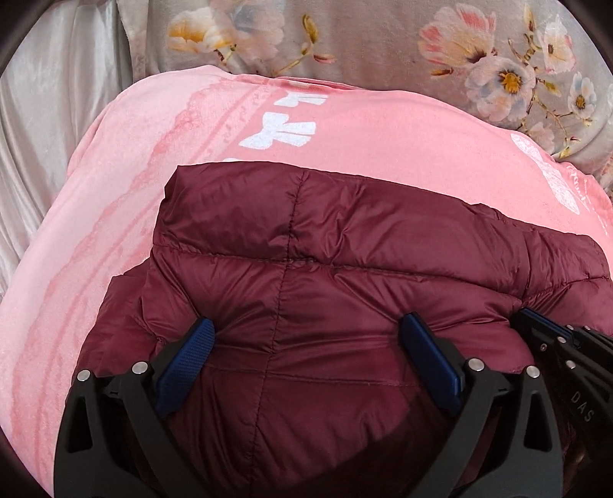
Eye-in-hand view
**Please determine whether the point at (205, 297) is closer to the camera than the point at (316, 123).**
Yes.

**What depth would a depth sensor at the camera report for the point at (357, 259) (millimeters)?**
About 114 millimeters.

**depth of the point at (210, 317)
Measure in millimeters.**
About 110 millimeters.

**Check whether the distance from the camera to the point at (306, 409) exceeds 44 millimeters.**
Yes.

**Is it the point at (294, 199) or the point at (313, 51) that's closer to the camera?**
The point at (294, 199).

